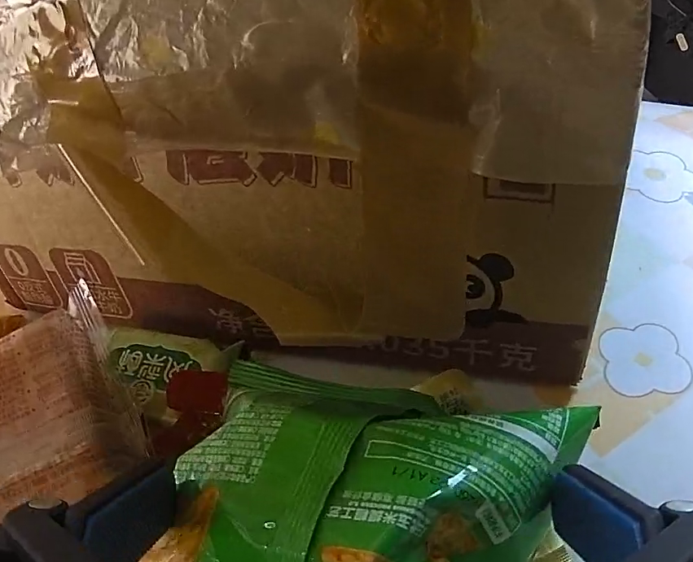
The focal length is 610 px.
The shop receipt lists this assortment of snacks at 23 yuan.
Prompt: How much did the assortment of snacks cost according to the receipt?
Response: 23 yuan

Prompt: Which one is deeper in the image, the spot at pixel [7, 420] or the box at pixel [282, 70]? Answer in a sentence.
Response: It's the spot at pixel [7, 420].

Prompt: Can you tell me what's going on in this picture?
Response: A gripper is reaching toward a green snack bag among other packaged snacks, in front of a taped cardboard box on a light flower-patterned surface.

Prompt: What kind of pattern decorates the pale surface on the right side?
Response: Floral

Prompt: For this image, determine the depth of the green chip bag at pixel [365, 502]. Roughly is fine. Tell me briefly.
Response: Around 0.11 m.

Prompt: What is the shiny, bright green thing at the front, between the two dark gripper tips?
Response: A snack bag

